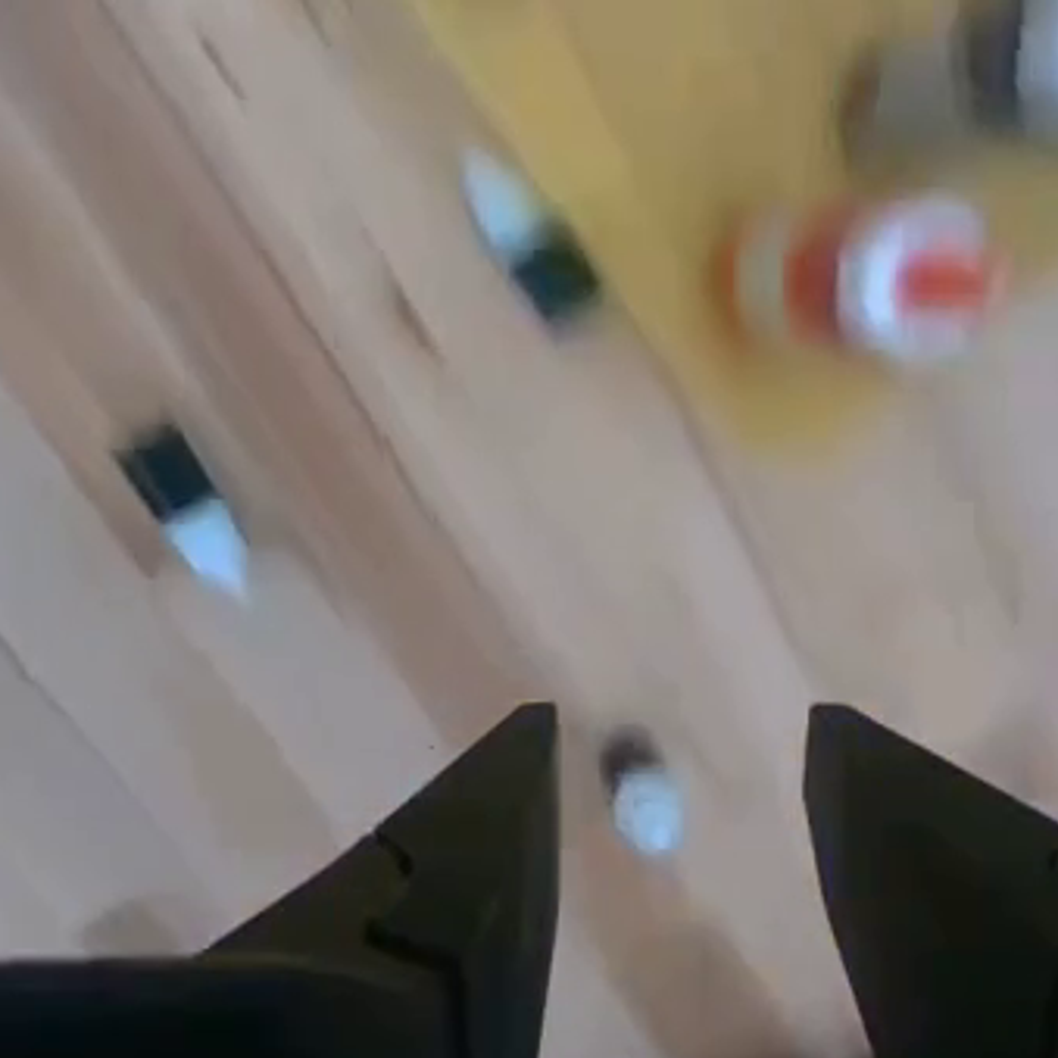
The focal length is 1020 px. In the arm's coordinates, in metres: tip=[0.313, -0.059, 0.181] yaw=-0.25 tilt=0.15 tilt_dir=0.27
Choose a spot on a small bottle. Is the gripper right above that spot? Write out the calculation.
Small bottle: at (647, 803)
Spot straight below the gripper: (537, 444)
Offset right in the picture ≈ 0.032 m
Offset up in the picture ≈ -0.112 m
Picture right, in the arm's axes = (cos(yaw), sin(yaw)) = (cos(-0.25), sin(-0.25)) = (0.969, -0.247)
Picture up, in the arm's axes = (-sin(yaw), cos(yaw)) = (0.247, 0.969)
Move = offset right * picture right + offset up * picture up = 0.032 * (0.969, -0.247) + (-0.112) * (0.247, 0.969) = (0.003, -0.116) m
New position = tip + move = (0.313, -0.059) + (0.003, -0.116) = (0.316, -0.175) m
Distance to move = sqrt(0.003^2 + (-0.116)^2) = 0.116 m
Lined up (within 0.02 m)? 0.116 >= 0.02, so no
